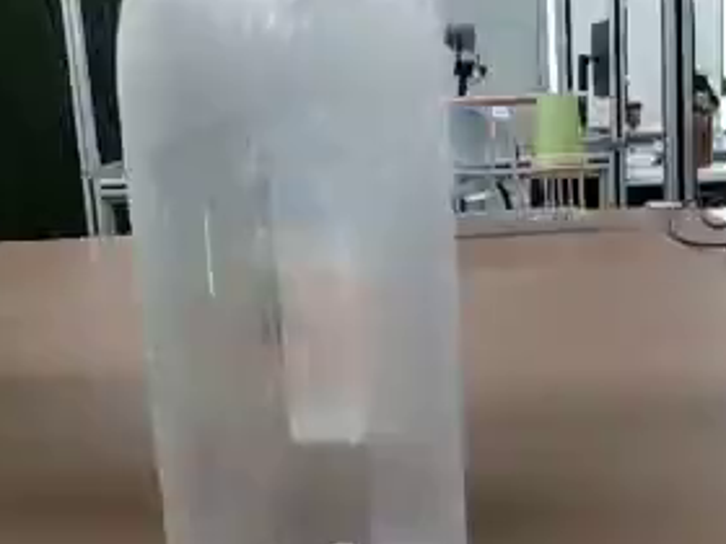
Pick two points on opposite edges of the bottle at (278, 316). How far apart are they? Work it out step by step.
Physical size ≈ 8.3 cm
Edges: (147, 328), (457, 302)
Apparent size = √((457 - 147)² + (328 - 302)²) = 311 px
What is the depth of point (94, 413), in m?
0.635
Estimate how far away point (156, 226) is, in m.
0.254
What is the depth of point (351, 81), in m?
0.241
